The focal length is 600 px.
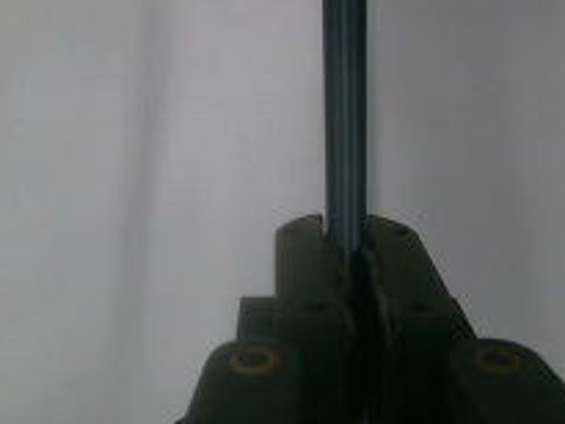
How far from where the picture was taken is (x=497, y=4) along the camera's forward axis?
196 mm

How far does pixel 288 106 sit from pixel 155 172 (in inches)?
1.70

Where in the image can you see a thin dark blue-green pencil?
[343, 64]

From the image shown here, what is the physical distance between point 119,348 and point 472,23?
146mm

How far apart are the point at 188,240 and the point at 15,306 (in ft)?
0.153

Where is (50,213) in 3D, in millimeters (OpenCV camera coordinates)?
(-62, 0, 160)

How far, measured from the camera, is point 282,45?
18.4 centimetres

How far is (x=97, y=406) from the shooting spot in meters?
0.144

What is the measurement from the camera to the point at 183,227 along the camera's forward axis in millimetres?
162

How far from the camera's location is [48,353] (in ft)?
0.483

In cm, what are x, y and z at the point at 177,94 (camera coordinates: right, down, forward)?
(-3.0, -3.4, 17.5)

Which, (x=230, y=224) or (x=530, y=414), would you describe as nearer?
(x=530, y=414)

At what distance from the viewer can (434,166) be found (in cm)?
17.4

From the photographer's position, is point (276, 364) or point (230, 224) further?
point (230, 224)

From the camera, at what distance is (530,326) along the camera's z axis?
160 millimetres

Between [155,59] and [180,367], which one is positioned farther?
[155,59]

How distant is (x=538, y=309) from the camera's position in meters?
0.162
